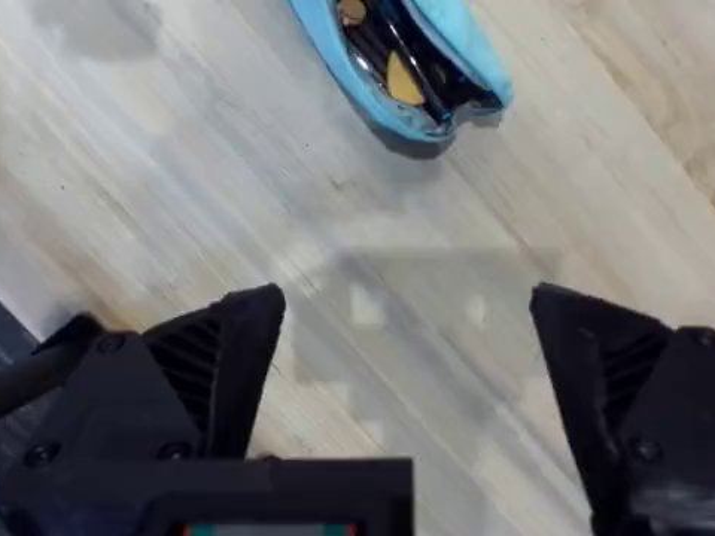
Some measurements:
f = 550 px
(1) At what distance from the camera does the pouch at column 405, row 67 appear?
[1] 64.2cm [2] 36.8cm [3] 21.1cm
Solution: 2
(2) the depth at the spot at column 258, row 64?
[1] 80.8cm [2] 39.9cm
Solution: 2
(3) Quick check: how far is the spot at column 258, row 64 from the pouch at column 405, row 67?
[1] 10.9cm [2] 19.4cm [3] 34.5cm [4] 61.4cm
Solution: 1
